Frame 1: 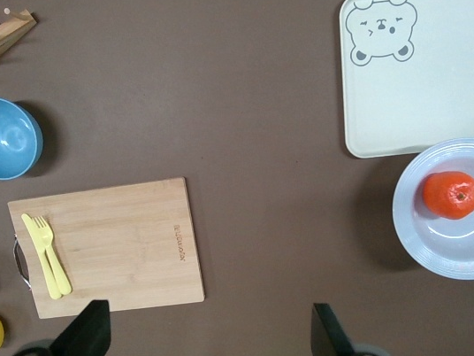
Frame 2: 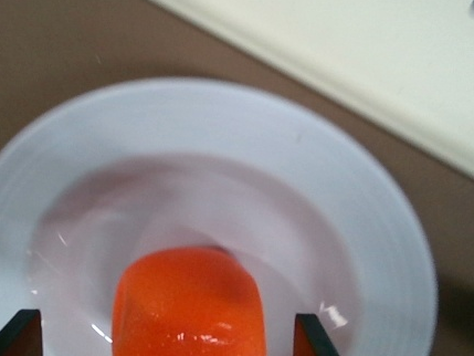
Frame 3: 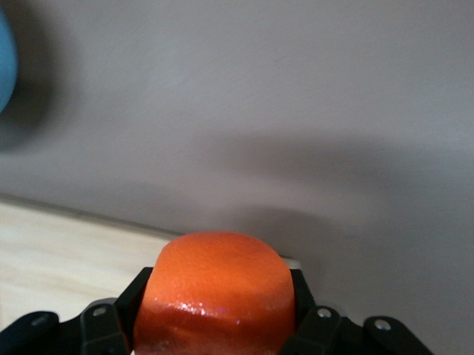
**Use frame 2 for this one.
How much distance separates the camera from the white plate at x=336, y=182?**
18.3 centimetres

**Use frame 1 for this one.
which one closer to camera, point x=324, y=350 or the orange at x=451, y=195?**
point x=324, y=350

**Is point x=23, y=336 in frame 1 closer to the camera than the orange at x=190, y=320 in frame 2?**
no

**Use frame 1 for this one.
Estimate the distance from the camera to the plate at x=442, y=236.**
61.9 centimetres

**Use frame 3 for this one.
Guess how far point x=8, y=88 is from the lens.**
21.2 centimetres

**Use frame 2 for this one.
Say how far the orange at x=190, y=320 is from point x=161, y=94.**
8.8 centimetres

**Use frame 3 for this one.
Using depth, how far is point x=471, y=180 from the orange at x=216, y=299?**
21.4 centimetres

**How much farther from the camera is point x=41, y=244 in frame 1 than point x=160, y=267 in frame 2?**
43.7 centimetres

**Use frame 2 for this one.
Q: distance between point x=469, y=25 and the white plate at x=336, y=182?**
8.2 centimetres

